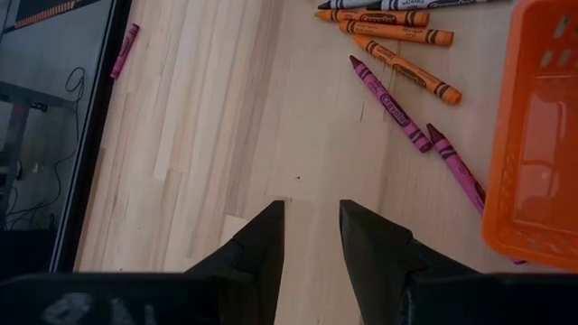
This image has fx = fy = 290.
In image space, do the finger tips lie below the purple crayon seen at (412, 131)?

Yes.

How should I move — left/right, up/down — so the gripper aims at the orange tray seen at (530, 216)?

4.7 inches right; 1.0 inches down.

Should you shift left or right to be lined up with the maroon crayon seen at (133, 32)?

Left.

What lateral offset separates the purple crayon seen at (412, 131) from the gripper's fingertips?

2.7 inches right.

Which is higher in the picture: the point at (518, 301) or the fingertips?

The fingertips.

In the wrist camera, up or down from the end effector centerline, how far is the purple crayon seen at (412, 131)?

0.4 inches up.

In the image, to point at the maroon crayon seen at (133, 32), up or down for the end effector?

Up.

